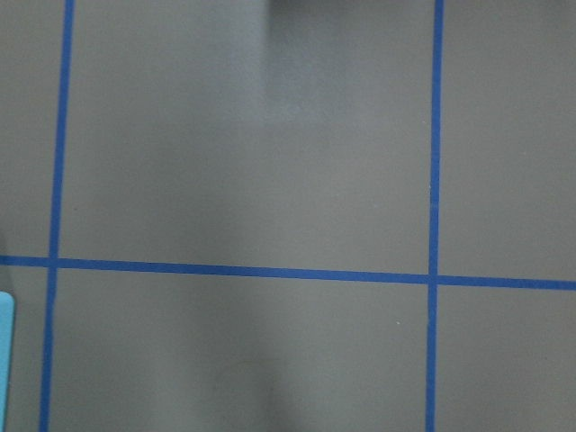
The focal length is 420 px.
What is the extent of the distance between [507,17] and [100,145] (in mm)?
463

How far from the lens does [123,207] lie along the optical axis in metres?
0.436

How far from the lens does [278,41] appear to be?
0.447 m

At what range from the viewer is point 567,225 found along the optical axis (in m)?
0.452

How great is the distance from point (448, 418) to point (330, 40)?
42.5 cm

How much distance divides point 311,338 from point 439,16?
1.234ft

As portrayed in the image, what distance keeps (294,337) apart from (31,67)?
0.397 meters

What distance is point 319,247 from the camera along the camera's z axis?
44.3 cm

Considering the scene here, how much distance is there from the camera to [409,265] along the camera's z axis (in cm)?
44.5

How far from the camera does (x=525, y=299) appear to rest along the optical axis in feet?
1.469

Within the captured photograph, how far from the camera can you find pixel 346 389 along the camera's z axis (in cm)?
43.9

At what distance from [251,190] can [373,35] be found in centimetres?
21.4

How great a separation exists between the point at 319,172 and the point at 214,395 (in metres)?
0.260

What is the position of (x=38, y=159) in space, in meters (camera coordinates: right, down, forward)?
(-0.262, -0.057, 0.434)

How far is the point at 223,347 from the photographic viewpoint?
0.436 m

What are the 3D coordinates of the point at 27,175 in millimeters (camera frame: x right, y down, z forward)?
(-272, -40, 432)

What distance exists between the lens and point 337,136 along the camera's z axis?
446 mm

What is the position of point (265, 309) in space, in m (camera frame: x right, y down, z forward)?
(-0.024, 0.100, 0.439)
